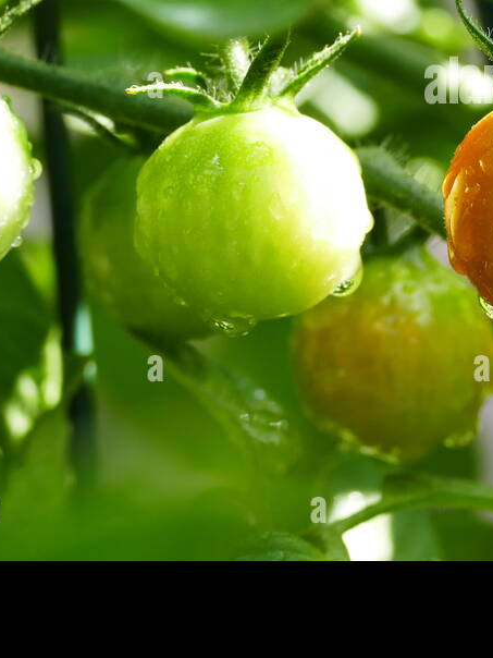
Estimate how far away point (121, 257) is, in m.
0.492
